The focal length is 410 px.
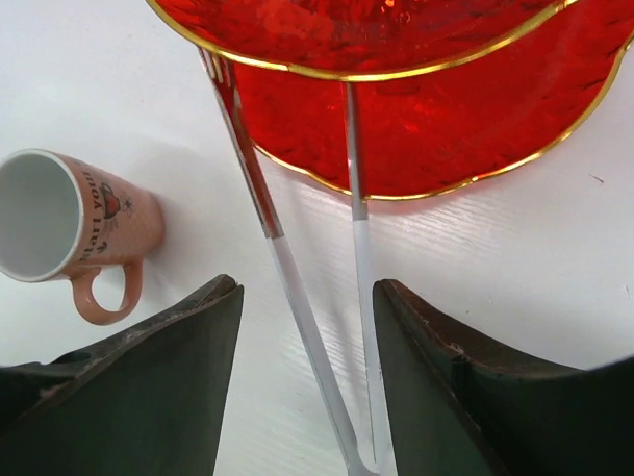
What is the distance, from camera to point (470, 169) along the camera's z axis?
0.714 feet

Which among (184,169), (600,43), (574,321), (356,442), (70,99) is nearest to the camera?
(600,43)

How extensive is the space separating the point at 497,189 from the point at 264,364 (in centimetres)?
17.9

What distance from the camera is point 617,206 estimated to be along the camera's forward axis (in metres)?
0.22

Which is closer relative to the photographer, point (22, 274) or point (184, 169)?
point (22, 274)

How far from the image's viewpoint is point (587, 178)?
0.743 feet

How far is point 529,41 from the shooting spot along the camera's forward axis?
225 mm

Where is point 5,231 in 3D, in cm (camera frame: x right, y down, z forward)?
(-17.1, -0.3, 22.0)

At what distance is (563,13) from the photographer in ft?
0.70

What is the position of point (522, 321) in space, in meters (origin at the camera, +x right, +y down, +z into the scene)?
(0.116, 0.047, 0.231)

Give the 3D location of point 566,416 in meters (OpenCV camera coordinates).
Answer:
(0.027, 0.020, 0.045)

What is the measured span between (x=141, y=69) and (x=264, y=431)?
10.59 inches

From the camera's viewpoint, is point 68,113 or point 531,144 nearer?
point 531,144

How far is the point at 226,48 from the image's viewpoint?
0.406ft

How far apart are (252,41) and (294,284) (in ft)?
0.54

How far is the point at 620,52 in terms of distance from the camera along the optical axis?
19.3 cm

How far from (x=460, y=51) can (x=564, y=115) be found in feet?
0.41

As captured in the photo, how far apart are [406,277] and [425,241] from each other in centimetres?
2.5

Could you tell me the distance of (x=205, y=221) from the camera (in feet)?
0.92

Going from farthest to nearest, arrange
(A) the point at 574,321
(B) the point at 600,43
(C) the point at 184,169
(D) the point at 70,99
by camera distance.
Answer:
(D) the point at 70,99 → (C) the point at 184,169 → (A) the point at 574,321 → (B) the point at 600,43

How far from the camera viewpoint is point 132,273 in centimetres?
26.1

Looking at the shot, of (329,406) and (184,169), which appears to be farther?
(184,169)
